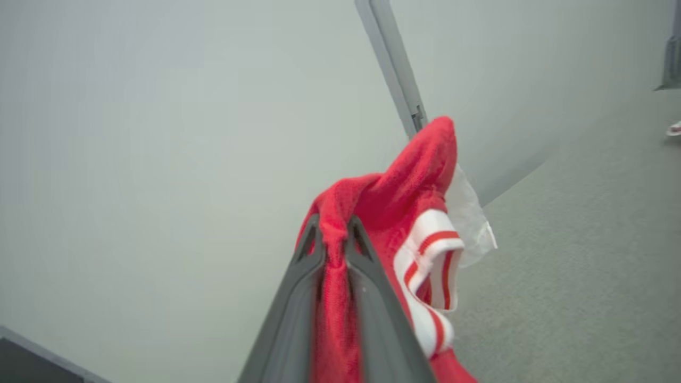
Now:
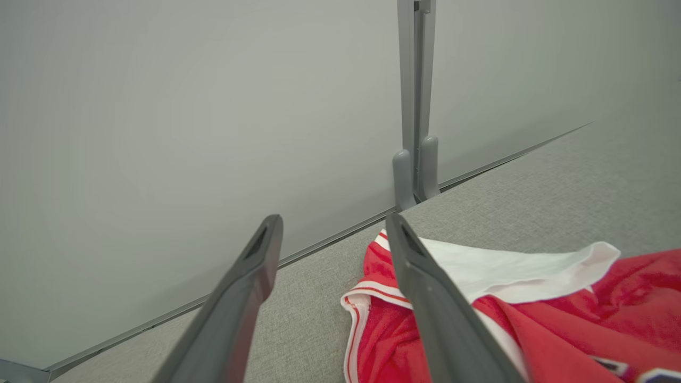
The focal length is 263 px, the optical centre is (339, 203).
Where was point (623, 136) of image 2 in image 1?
[571, 172]
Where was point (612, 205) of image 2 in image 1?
[558, 217]
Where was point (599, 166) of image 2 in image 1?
[553, 196]
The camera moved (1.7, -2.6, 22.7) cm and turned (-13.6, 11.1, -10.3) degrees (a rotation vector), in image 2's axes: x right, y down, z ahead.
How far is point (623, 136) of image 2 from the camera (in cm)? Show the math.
In image 1: (571, 172)
Lens distortion: too large to triangulate
Depth ≈ 26.9 cm
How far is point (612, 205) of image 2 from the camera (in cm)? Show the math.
In image 1: (558, 217)
Lens distortion: too large to triangulate
Depth ≈ 21.2 cm
